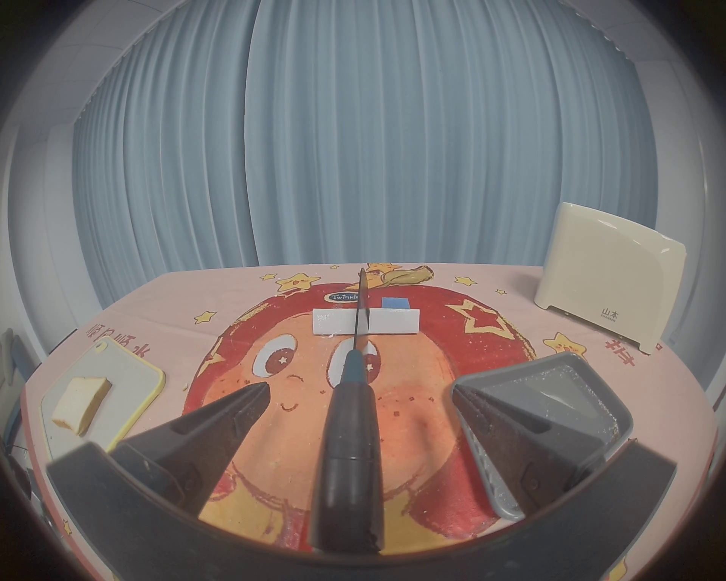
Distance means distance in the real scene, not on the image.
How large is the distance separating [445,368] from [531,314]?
18.3 cm

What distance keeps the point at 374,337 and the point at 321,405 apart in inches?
3.63

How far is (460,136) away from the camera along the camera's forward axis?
671 mm

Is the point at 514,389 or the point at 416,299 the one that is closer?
the point at 514,389

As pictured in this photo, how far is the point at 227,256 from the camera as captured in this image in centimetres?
95.7

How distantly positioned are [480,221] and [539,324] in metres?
0.824

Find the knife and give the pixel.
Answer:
(350, 454)

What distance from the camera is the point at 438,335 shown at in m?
0.206

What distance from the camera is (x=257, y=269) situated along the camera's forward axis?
0.432 metres

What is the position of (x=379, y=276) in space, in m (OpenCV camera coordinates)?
(0.031, -0.026, 0.365)

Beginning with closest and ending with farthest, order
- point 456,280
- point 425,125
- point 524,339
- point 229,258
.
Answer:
point 524,339
point 456,280
point 425,125
point 229,258

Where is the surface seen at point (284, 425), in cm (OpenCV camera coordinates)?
(-5.6, 9.7, 11.8)

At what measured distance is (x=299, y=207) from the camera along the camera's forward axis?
0.845 meters

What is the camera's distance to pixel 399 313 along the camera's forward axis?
8.21 inches

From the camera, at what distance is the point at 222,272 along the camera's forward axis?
43.0cm

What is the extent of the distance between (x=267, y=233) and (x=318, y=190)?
327 millimetres

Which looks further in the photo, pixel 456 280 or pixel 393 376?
pixel 456 280

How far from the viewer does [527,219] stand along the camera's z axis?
793mm
